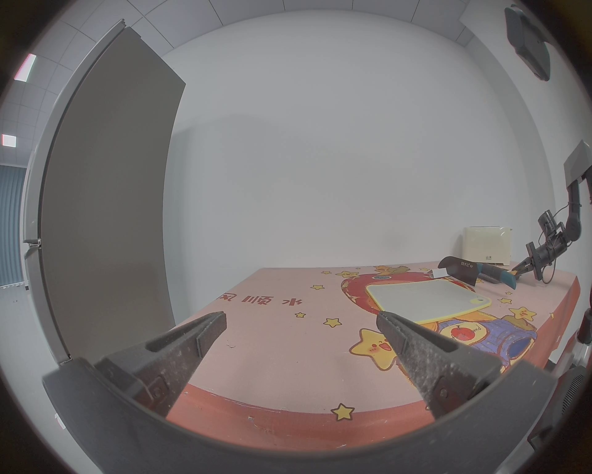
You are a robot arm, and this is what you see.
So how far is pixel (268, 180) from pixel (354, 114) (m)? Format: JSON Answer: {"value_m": 0.518}
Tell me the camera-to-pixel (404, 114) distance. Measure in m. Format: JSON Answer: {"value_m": 0.610}
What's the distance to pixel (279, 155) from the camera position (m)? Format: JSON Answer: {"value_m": 0.662}
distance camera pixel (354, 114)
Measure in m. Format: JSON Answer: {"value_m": 0.631}
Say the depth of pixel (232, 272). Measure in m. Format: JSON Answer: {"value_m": 0.692}
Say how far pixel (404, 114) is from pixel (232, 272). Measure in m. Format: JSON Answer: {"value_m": 1.155}
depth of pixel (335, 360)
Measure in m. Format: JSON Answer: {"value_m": 0.164}
